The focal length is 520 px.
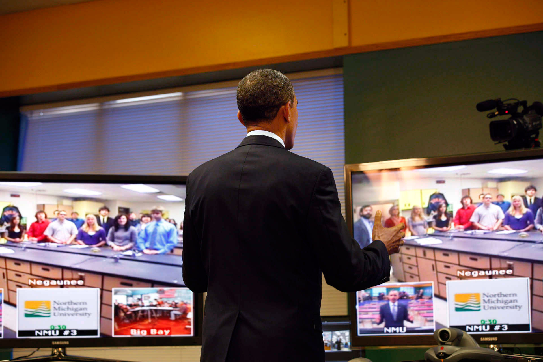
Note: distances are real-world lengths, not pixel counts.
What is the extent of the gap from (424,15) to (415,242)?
1.79 m

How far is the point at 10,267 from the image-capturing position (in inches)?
102

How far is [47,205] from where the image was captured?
8.65ft

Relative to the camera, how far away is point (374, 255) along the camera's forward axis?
4.64 ft

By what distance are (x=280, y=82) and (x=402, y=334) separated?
1.41 metres

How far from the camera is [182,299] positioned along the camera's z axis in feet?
8.52

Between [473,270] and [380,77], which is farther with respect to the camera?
[380,77]

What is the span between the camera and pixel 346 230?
52.4 inches

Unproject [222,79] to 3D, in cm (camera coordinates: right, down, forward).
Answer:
(-40, -83, 425)

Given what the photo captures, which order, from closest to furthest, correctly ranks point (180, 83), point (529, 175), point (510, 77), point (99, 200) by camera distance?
point (529, 175) → point (99, 200) → point (510, 77) → point (180, 83)

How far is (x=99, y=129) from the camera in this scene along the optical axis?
4621 millimetres

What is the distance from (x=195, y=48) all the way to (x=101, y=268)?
2044 mm

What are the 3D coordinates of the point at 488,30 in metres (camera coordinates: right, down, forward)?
(1.37, -0.95, 3.30)

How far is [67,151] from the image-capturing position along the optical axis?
4664 mm

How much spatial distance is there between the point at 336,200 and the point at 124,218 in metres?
1.59

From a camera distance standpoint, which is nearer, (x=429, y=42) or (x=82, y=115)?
(x=429, y=42)

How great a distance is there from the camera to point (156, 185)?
267cm

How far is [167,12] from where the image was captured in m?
4.13

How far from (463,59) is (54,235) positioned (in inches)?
106

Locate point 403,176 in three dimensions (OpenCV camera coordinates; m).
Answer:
(0.62, -0.02, 2.42)

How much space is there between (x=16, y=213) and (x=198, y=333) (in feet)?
3.60

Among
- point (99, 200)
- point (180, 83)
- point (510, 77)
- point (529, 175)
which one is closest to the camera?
point (529, 175)
